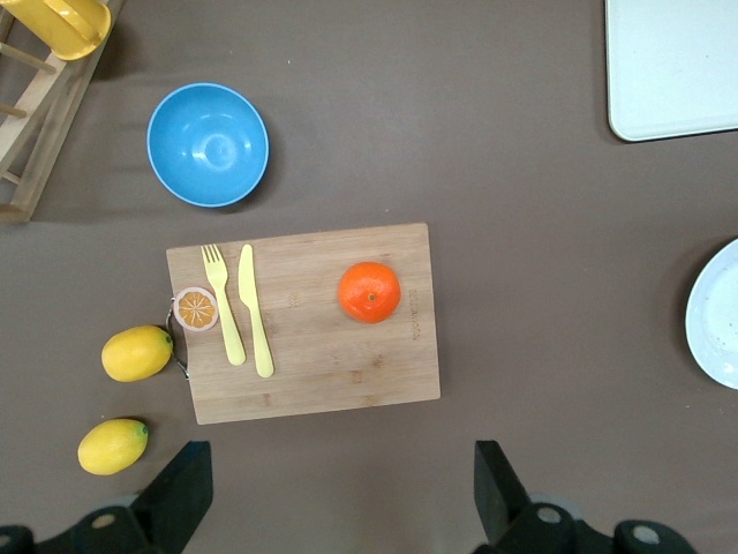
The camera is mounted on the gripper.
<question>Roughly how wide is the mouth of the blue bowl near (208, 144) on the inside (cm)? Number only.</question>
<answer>12.5</answer>
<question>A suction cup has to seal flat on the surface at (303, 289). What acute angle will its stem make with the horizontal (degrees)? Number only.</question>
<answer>89</answer>
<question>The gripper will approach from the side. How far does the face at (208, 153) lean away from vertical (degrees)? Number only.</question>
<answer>81</answer>
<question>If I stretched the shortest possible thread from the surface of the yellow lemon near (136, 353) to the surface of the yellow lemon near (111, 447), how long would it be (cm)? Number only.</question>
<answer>6.4</answer>
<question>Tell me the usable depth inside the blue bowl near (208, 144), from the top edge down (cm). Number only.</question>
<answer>4.1</answer>
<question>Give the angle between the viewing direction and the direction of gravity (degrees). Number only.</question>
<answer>9</answer>
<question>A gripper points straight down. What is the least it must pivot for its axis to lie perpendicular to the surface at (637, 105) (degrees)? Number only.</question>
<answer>0</answer>
